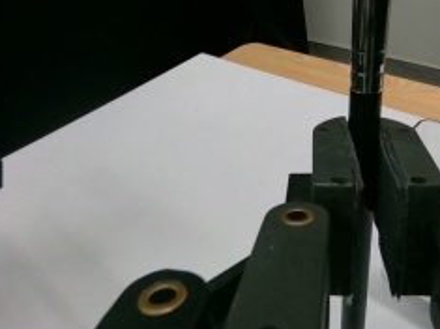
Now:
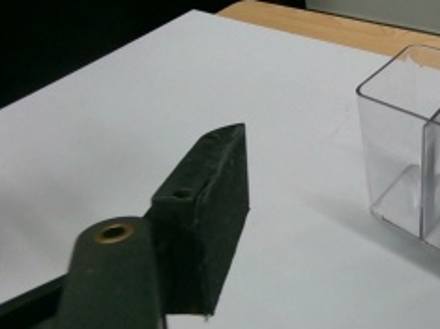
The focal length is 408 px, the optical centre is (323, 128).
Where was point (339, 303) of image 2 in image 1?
out of view
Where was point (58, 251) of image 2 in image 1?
[76, 312]
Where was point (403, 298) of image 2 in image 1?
out of view
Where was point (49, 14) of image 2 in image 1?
[55, 46]
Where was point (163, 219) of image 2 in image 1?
on the gripper
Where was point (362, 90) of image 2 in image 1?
hidden
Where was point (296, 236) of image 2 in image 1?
hidden
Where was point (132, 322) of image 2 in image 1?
on the gripper
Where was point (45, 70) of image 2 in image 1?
[48, 101]
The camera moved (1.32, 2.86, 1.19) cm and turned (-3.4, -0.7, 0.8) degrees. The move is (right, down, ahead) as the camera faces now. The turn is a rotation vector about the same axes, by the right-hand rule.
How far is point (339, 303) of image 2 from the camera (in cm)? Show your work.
Same point in image 1: out of view, so can't triangulate
Estimated depth ≈ 23.0 cm
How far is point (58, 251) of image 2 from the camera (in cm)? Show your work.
Same point in image 1: (76, 312)
Lens distortion: small
With the camera's turn undone = (76, 312) rotated by (3.4, 0.7, -0.8) degrees = (91, 286)
Shift in y = 286 − 251 = 35 px
Pixels from centre = 286 − 128 = 158 px
Depth = (focal length × move down − pixels from centre × move ahead) ÷ shift = (408 × 2.86 − 158 × 1.19) ÷ 35 = (1166.88 − 188.02) ÷ 35 = 978.86 ÷ 35 = 28.0 cm
